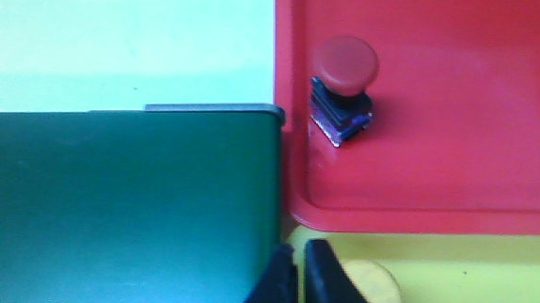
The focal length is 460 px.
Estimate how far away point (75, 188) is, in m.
0.248
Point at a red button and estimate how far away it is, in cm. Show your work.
Position in the image: (345, 63)
Endpoints: (324, 42), (367, 85)
Size in pixels = √((367 - 324)² + (85 - 42)²) = 61 px
True size ≈ 3.7 cm
Distance from the camera = focal length × true size / size in pixels = 460 × 3.7 / 61 = 27.9 cm
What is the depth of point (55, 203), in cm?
24.4
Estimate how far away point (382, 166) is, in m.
0.327
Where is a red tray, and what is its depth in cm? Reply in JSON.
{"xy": [482, 143], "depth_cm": 33.6}
